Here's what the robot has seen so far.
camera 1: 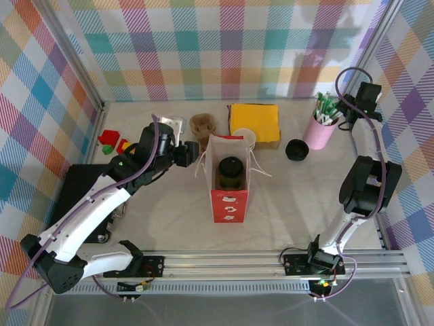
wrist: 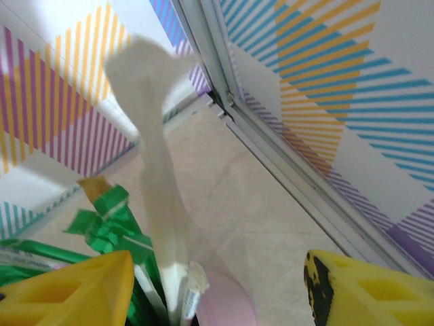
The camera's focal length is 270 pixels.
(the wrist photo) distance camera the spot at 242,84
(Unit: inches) 15.4
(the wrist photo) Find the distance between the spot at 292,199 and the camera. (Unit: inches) 11.8
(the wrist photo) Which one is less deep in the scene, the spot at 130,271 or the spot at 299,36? spot at 130,271
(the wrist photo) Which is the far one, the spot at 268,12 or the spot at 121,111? spot at 121,111
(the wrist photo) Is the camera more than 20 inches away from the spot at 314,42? No
